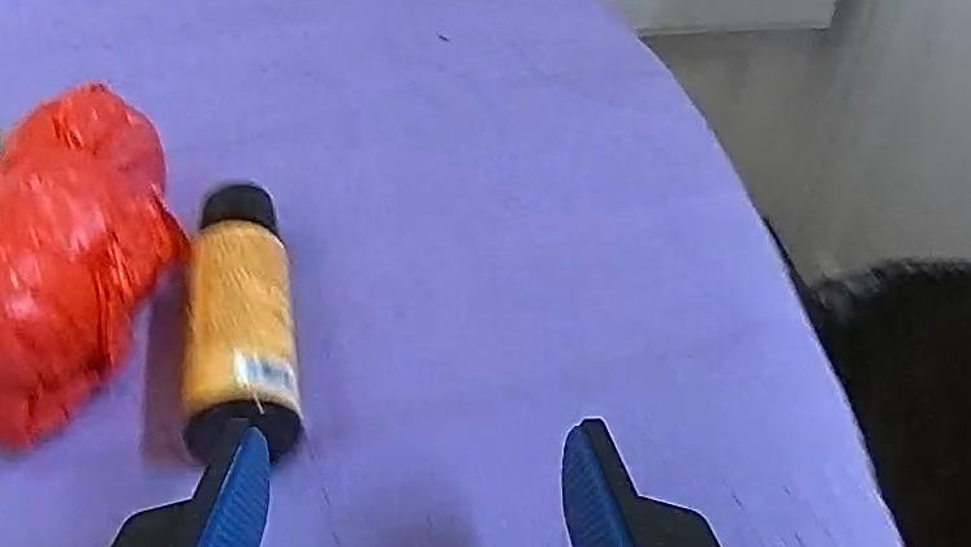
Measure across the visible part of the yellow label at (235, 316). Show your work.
Real span ≈ 2.1 cm
Edge pixels: (186, 319), (290, 314)
Span in pixels = √((290 − 186)² + (319 − 314)²) = 104 px
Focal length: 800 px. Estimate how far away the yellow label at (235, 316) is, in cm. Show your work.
Depth = focal length × real span / span in pixels = 800 × 2.1 / 104 = 16.2 cm
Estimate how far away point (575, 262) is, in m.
0.187
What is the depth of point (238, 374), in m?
0.143
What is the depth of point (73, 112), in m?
0.180
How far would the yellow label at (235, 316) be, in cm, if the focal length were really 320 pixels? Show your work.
Depth = focal length × real span / span in pixels = 320 × 2.1 / 104 = 6.5 cm
